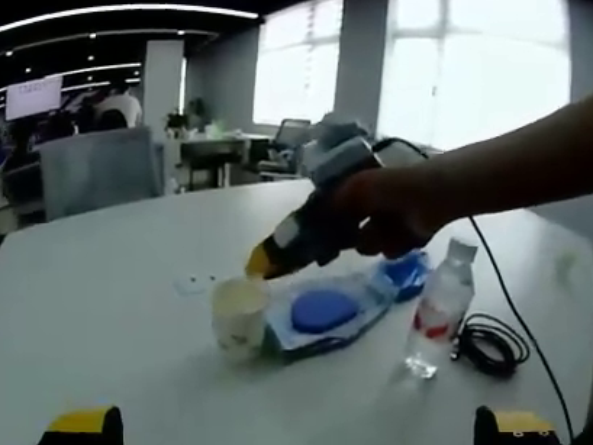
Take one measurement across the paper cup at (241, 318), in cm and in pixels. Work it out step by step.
True size ≈ 5.4 cm
Edges: (213, 318), (264, 318)
Apparent size = 264 - 213 = 51 px
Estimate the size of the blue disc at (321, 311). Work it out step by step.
True size ≈ 9.3 cm
Edges: (292, 311), (358, 311)
Apparent size = 358 - 292 = 66 px
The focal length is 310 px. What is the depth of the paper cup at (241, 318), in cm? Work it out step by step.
Depth = focal length · true size / apparent size = 310 · 5.4 / 51 = 32.8 cm
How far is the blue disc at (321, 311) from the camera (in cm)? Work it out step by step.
Depth = focal length · true size / apparent size = 310 · 9.3 / 66 = 43.7 cm
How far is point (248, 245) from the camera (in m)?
0.606
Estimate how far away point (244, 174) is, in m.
2.898
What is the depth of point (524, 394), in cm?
30.1
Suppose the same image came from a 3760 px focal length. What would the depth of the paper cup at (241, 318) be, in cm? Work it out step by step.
Depth = focal length · true size / apparent size = 3760 · 5.4 / 51 = 398.1 cm
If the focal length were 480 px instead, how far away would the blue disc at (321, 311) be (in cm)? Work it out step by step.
Depth = focal length · true size / apparent size = 480 · 9.3 / 66 = 67.6 cm
